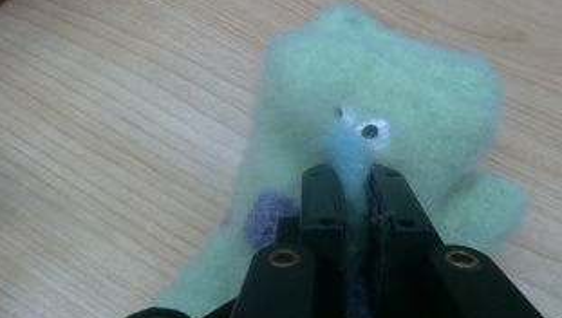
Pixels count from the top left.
How much distance separates the camera from the spot at 403,20?
[A] 48 millimeters
[B] 118 millimeters
[C] 75 millimeters
[D] 186 millimeters
D

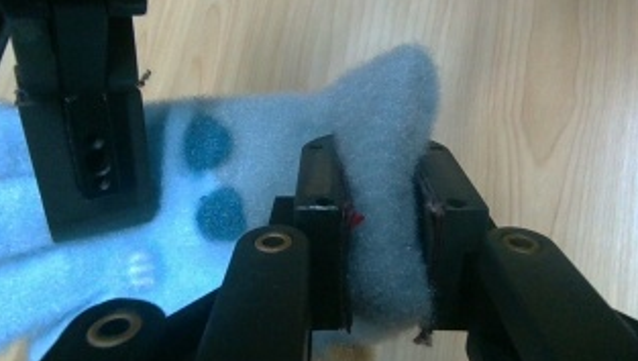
How much distance separates the camera from the blue fuzzy glove located at 204,211?
[A] 105 millimeters
[B] 228 millimeters
A

